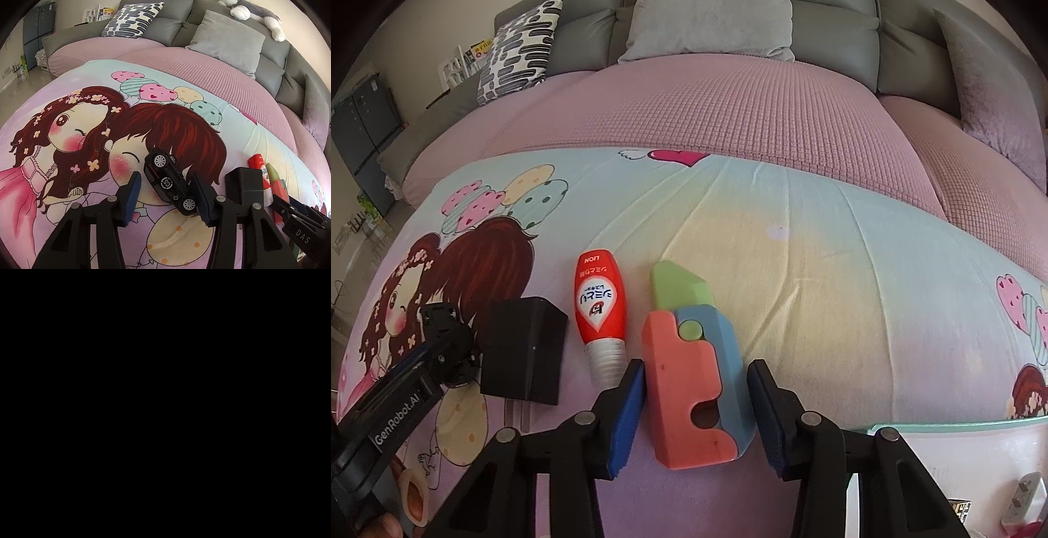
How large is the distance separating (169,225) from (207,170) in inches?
2.84

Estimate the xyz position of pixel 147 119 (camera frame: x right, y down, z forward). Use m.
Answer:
(-0.022, -0.028, 0.157)

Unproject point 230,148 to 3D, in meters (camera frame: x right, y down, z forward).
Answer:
(0.091, 0.008, 0.160)

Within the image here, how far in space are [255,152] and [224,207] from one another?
0.150 metres

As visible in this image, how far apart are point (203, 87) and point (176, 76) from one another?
0.075 metres

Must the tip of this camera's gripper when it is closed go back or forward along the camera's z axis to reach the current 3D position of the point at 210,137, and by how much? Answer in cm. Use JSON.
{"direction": "forward", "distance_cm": 3.1}

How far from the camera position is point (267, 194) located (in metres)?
0.112

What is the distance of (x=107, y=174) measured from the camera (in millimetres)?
114

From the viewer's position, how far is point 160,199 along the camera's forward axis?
0.112m

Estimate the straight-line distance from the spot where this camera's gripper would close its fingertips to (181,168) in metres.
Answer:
0.019

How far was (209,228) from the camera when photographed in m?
0.100

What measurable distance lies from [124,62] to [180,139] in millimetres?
302

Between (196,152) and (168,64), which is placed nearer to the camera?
(196,152)

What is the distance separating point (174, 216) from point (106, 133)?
0.114m

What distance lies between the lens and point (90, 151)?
0.120 meters

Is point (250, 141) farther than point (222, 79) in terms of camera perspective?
No

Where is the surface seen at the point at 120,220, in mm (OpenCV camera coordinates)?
(-27, 46, 62)

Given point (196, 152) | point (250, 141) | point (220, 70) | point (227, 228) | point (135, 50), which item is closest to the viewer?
point (227, 228)

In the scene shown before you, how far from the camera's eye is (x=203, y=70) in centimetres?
35.7

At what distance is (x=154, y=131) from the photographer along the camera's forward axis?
0.490 feet

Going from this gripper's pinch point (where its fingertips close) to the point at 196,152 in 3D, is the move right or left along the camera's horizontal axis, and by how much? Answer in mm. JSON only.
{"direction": "right", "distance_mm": 37}

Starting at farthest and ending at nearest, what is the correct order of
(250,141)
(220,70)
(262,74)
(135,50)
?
(262,74) > (135,50) > (220,70) > (250,141)

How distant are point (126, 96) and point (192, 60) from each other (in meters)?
0.373

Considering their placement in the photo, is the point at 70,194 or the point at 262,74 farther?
the point at 262,74

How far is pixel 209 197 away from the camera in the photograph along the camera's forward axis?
0.258 ft

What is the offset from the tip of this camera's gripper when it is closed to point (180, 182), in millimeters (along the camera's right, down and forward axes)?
(13, -2, -31)

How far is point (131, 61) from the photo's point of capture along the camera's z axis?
325mm
